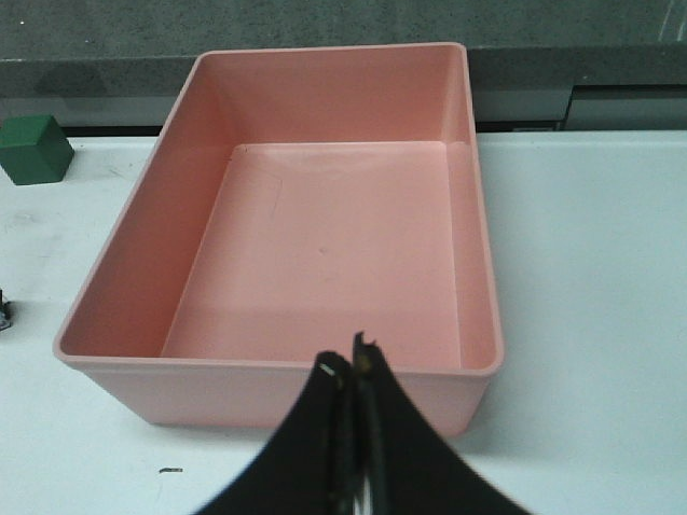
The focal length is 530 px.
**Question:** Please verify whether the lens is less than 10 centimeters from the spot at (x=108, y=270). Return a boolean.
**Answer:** false

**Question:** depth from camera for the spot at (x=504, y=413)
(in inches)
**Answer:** It's 13.7 inches away.

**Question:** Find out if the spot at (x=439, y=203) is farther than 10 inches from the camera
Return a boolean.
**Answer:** true

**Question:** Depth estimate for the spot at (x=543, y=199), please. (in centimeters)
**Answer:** It's 46.9 centimeters away.

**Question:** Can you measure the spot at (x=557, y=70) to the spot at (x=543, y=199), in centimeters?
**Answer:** Just about 11.6 centimeters.

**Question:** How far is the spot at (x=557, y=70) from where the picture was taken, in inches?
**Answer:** Its depth is about 18.6 inches.

